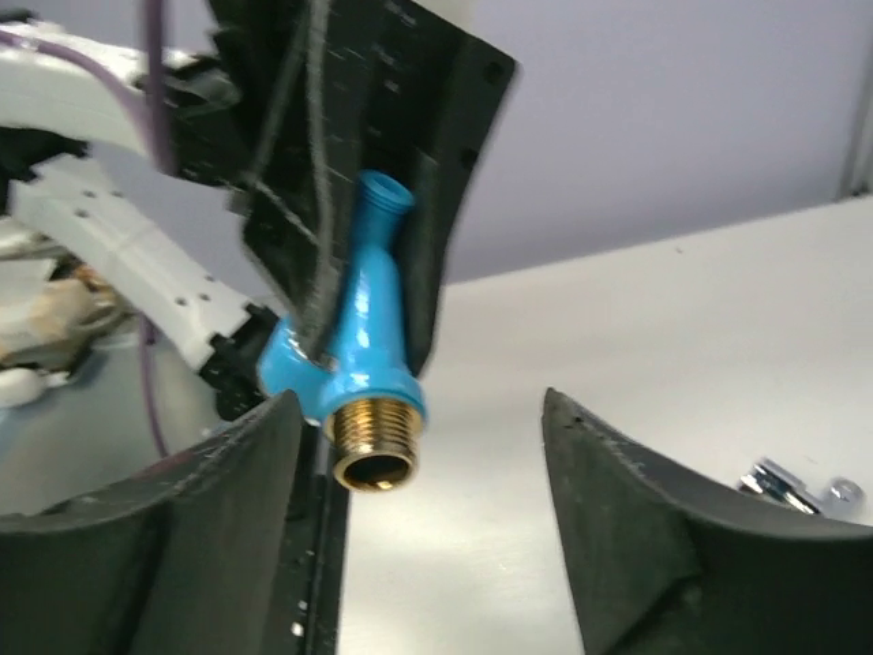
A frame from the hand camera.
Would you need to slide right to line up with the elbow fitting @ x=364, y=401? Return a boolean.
False

